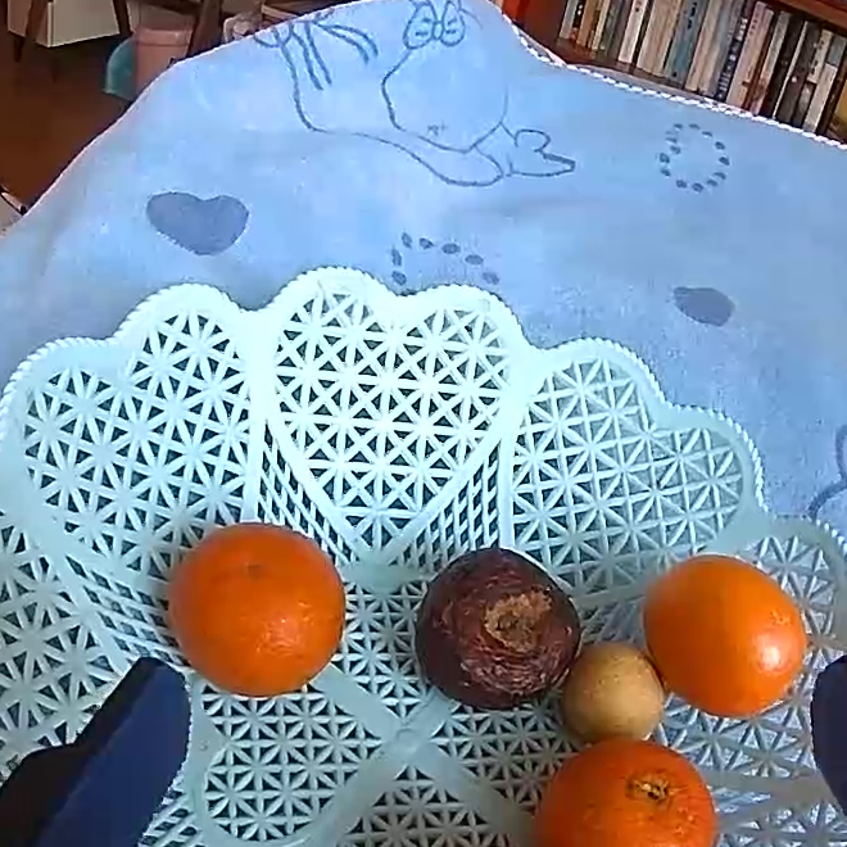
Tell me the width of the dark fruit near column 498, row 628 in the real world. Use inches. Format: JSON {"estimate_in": 1.5}
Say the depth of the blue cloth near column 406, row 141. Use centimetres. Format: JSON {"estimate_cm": 34.4}
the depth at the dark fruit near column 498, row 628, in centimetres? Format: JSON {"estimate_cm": 18.0}
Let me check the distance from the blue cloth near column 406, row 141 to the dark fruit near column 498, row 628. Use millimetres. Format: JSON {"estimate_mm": 248}
